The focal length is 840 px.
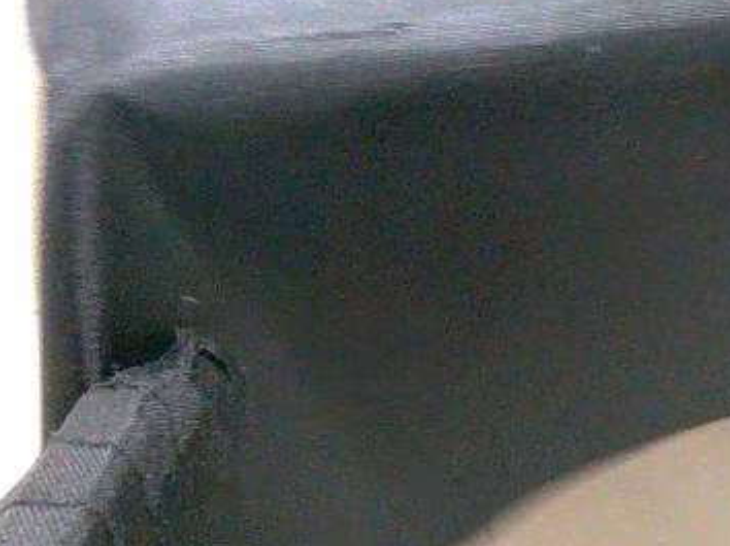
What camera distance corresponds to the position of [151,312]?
10.5 centimetres

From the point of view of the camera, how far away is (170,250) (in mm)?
102

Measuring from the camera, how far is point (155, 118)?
3.71 inches

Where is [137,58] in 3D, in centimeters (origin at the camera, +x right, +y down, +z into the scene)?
(-2.5, -2.4, 9.7)

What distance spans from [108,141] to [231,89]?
15mm

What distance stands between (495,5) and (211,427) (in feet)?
0.222

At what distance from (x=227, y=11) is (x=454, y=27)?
2.9cm

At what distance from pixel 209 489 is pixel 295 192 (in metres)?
0.037

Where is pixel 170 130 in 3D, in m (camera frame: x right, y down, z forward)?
(-0.021, -0.016, 0.095)

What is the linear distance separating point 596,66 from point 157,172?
6.0 cm

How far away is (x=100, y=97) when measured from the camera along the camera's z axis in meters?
0.092

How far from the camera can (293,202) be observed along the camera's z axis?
0.107 meters

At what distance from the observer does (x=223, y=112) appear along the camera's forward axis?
9.7cm

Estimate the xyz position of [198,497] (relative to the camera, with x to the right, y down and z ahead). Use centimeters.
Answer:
(-1.7, 2.3, 8.8)

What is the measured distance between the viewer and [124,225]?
0.097 metres

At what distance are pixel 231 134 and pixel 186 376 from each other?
28 millimetres

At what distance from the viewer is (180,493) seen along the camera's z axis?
83 millimetres

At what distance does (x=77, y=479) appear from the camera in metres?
0.072
